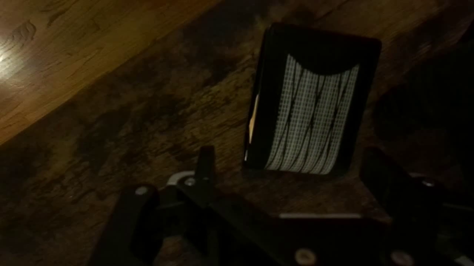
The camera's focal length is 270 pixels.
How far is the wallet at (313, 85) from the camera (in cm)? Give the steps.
Actual size ≈ 11.2 cm
Endpoints: (298, 172), (324, 30)
Size in pixels = √((324 - 298)² + (172 - 30)²) = 144 px
Depth = focal length × actual size / size in pixels = 270 × 11.2 / 144 = 21.0 cm
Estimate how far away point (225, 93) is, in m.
0.225
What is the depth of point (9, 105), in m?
0.968
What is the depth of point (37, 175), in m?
0.237
